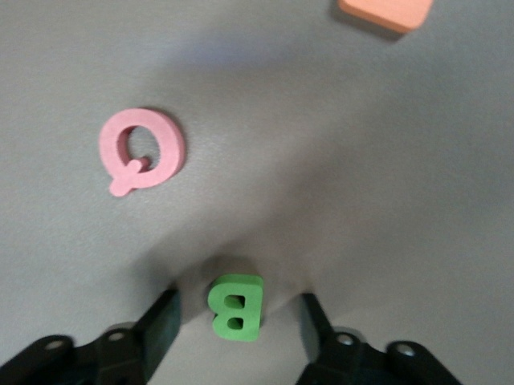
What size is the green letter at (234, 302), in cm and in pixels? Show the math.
Real size ≈ 3.2 cm
Opposite edges: (231, 339), (237, 274)
Size in the image = √((237 − 231)² + (339 − 274)²) = 65 px
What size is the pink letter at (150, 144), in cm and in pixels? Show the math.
Real size ≈ 3.4 cm
Opposite edges: (102, 160), (181, 134)
Size in the image = √((181 − 102)² + (160 − 134)²) = 83 px
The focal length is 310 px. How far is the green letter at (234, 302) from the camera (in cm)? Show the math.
Depth = focal length × real size / size in the image = 310 × 3.2 / 65 = 15.3 cm
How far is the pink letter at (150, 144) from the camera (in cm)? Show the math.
Depth = focal length × real size / size in the image = 310 × 3.4 / 83 = 12.7 cm
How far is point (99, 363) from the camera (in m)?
0.093
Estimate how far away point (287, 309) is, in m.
0.151
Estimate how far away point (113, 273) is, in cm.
14.7
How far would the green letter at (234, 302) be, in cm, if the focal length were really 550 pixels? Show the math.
Depth = focal length × real size / size in the image = 550 × 3.2 / 65 = 27.1 cm
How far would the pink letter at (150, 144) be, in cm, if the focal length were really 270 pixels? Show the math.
Depth = focal length × real size / size in the image = 270 × 3.4 / 83 = 11.1 cm
